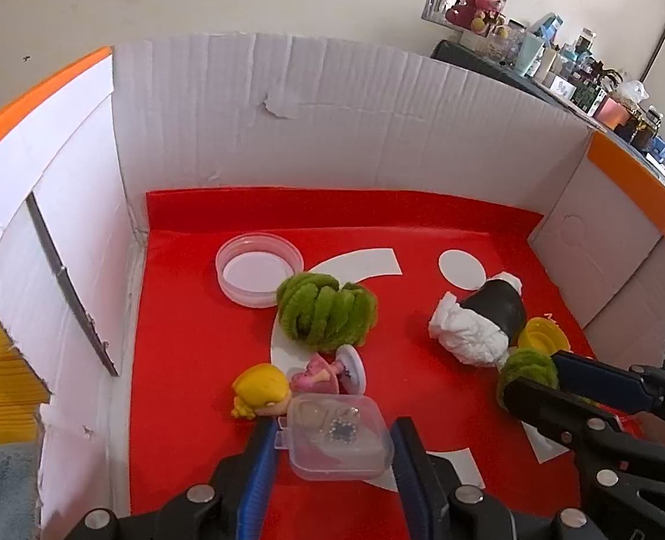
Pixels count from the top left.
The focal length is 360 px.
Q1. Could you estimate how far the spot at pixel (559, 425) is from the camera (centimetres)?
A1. 10.2

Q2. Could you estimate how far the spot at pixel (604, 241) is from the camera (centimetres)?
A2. 18.3

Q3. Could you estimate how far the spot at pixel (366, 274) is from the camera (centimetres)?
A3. 18.9

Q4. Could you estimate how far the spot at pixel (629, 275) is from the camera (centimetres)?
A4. 16.4

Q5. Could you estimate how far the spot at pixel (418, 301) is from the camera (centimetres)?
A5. 18.3

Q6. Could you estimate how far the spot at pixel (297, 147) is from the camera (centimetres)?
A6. 17.3

